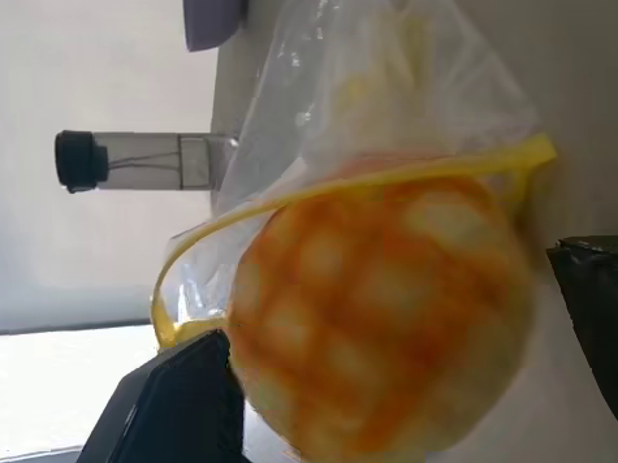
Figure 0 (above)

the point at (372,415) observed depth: 9 centimeters
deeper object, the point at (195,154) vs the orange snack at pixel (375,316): The point at (195,154)
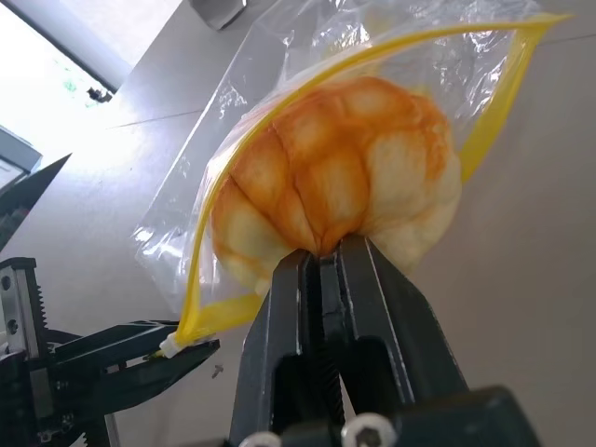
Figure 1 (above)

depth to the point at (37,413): 16 centimeters
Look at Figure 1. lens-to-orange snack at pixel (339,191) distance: 8 centimeters
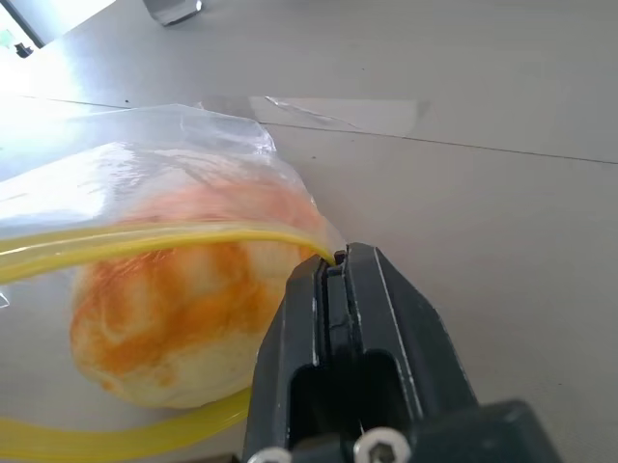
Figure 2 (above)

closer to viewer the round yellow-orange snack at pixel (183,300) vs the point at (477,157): The round yellow-orange snack at pixel (183,300)
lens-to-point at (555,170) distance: 18 centimeters
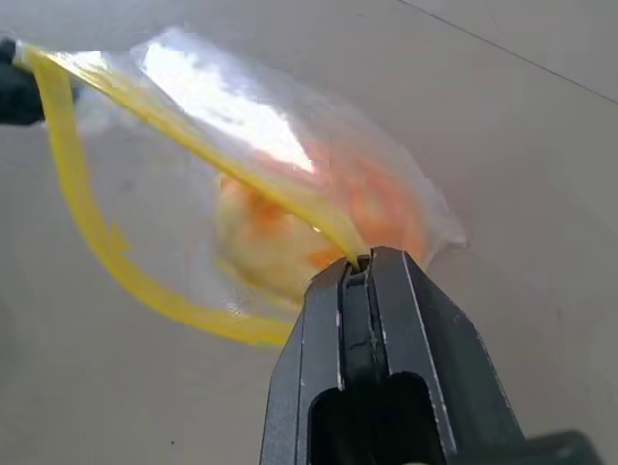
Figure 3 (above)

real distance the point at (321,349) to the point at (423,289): 2 centimeters
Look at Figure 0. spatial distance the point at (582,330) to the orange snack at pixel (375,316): 3 centimeters
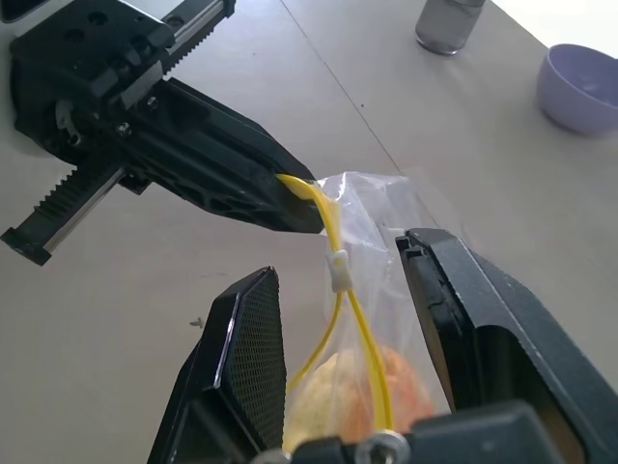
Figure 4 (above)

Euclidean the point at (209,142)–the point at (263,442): 9 centimeters
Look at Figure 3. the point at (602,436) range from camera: 19 centimeters
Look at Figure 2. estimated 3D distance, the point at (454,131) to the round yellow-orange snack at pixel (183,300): 17 centimeters
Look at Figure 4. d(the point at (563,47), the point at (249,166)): 55 centimeters
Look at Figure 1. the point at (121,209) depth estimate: 43 centimeters
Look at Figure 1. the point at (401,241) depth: 10 centimeters
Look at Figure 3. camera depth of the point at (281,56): 30 centimeters
